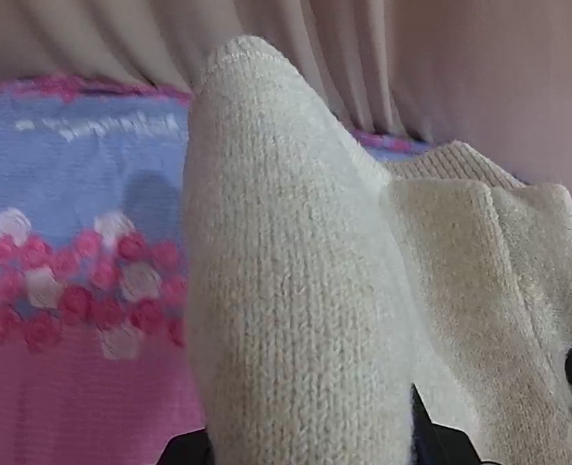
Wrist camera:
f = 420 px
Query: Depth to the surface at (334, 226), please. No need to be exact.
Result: 4 inches or so.
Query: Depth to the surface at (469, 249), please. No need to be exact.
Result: 7 inches or so.
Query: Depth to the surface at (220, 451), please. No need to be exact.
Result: 3 inches or so.
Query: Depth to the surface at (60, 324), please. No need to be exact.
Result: 11 inches or so.
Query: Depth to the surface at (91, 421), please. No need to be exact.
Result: 10 inches or so.
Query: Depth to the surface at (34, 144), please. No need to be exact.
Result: 15 inches or so.
